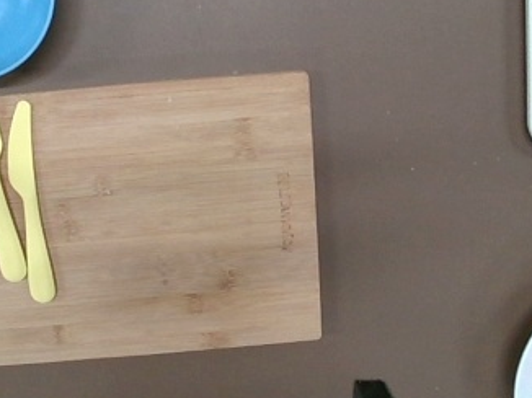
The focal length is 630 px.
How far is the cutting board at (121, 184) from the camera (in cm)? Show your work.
True span ≈ 23.7 cm
Edge pixels: (114, 87), (134, 355)
Span in pixels = √((134 − 114)² + (355 − 87)²) = 269 px
Distance = focal length × true span ÷ span in pixels = 630 × 23.7 ÷ 269 = 55.5 cm
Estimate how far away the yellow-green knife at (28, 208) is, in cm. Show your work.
True span ≈ 16.8 cm
Edge pixels: (15, 109), (41, 303)
Span in pixels = √((41 − 15)² + (303 − 109)²) = 196 px
Distance = focal length × true span ÷ span in pixels = 630 × 16.8 ÷ 196 = 54.0 cm
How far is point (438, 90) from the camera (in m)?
0.54
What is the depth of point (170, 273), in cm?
54.9
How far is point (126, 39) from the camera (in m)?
0.53
